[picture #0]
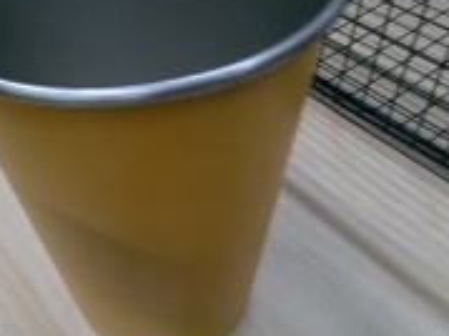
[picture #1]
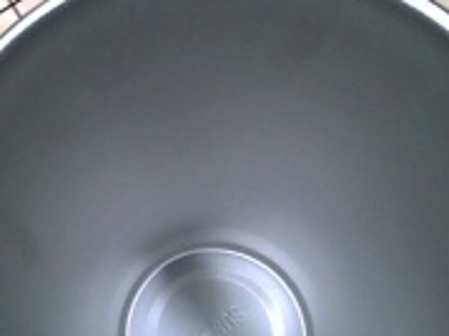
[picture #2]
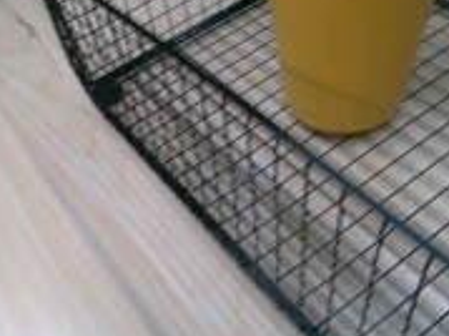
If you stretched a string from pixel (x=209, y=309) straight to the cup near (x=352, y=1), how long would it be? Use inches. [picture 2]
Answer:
Looks like 5.4 in.
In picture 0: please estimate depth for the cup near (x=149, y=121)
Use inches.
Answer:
Somewhere near 3.3 in.
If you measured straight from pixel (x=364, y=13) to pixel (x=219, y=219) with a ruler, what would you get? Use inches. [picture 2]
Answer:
Just about 4.4 in.
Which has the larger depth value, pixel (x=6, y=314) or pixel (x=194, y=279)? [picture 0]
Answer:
The farther one is pixel (x=6, y=314).
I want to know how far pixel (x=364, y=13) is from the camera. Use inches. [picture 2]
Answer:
About 8.8 in from the camera.
